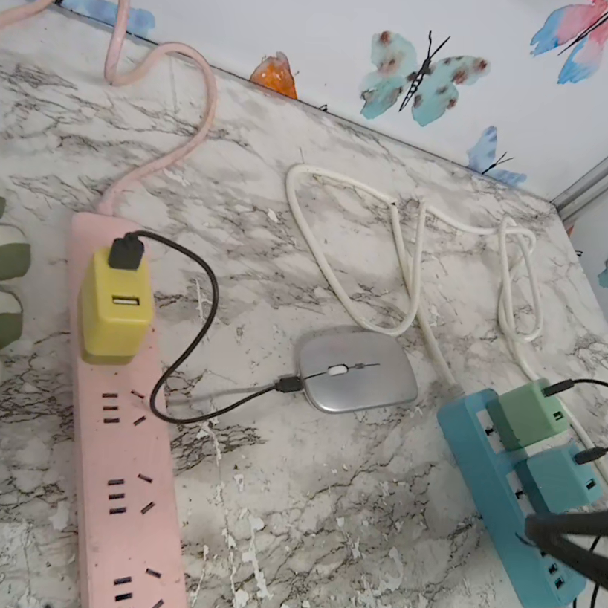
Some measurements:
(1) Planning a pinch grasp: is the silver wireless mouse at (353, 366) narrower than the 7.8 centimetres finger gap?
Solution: Yes
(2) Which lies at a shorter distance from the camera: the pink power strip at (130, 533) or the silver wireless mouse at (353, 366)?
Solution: The pink power strip
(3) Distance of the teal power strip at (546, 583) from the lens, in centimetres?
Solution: 36.7 centimetres
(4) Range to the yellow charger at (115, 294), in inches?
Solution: 9.1 inches
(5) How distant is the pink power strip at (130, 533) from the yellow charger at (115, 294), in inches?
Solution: 4.1 inches
